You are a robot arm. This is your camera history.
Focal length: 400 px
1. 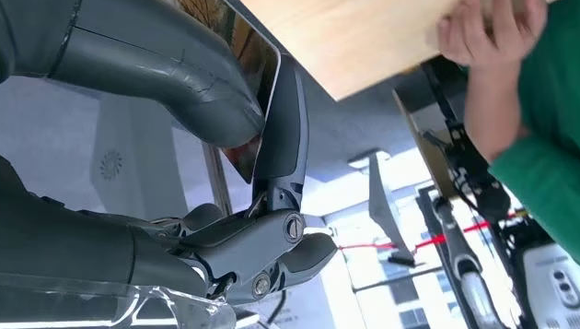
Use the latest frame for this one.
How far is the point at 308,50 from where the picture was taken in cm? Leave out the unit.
46.4
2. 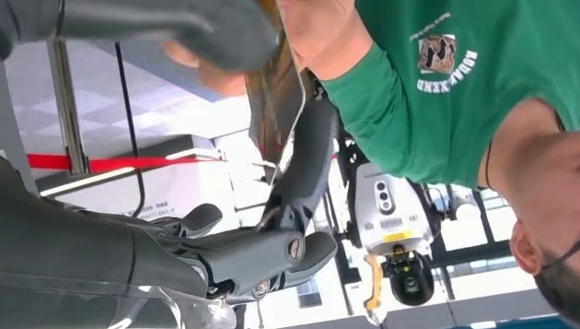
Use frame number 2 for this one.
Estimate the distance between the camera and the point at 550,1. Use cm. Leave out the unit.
58.4
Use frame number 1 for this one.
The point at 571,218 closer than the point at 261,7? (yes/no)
no
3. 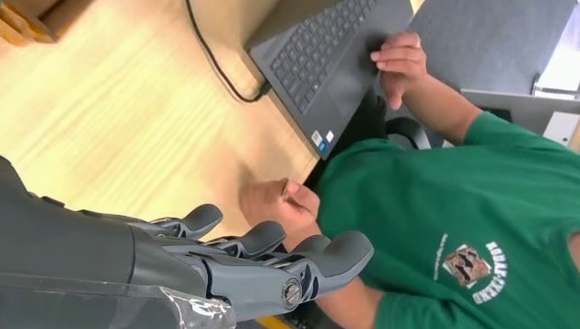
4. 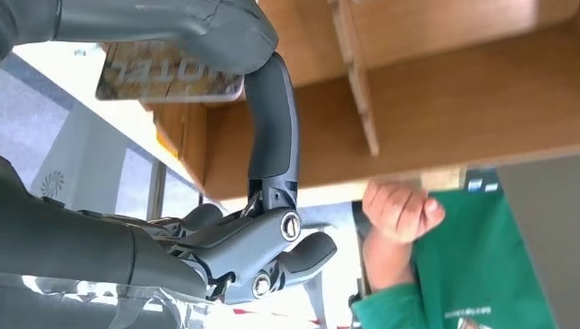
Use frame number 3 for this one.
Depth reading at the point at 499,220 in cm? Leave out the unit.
70.3
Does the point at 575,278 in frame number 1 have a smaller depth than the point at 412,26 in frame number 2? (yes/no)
no
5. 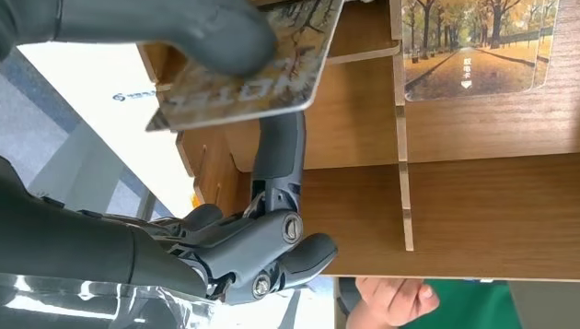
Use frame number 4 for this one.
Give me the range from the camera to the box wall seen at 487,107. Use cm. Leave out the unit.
21.4
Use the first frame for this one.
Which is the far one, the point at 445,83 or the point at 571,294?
point at 571,294
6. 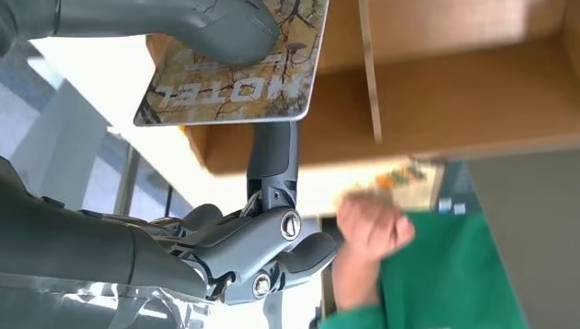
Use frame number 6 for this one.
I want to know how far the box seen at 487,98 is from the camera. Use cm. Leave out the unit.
22.9
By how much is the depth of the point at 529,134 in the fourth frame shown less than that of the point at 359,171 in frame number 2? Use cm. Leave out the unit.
128.5
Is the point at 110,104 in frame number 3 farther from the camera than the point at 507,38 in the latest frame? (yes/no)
yes
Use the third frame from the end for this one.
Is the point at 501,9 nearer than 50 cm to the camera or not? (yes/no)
yes
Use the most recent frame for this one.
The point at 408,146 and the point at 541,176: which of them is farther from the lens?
point at 541,176
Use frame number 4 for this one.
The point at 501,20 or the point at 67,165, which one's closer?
point at 501,20
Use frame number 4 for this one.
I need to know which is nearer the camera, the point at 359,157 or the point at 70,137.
point at 359,157
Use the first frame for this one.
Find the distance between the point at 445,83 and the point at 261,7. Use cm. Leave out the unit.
71.6
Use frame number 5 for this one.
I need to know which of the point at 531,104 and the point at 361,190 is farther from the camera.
point at 361,190
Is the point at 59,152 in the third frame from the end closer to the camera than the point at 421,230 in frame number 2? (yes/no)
yes
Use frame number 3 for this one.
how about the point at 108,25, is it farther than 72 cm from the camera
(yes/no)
no
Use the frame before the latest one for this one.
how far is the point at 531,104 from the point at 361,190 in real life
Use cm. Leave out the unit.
9.8
